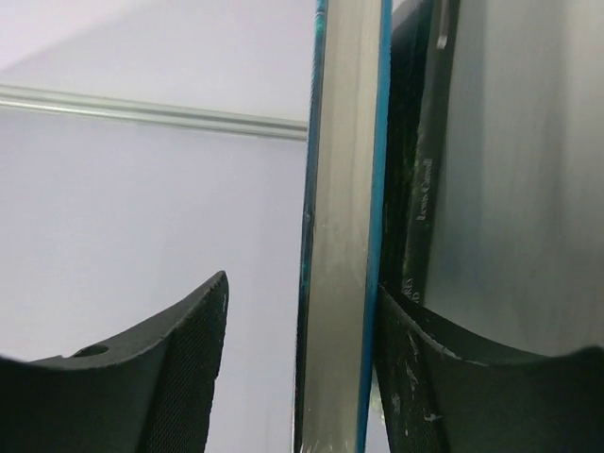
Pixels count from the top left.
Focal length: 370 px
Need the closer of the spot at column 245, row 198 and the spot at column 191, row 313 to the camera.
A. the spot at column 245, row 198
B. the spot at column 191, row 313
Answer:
B
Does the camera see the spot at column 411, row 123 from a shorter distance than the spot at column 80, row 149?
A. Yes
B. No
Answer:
A
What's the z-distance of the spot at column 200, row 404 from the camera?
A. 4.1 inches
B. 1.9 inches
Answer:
A
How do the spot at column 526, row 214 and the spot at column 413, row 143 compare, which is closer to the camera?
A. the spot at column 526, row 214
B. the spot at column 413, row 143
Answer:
A
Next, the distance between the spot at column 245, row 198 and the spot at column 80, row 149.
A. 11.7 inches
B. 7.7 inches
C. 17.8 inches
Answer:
A
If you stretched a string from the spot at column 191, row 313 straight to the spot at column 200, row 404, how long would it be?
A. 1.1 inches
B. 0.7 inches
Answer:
A
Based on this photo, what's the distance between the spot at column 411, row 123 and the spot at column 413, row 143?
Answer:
0.4 inches
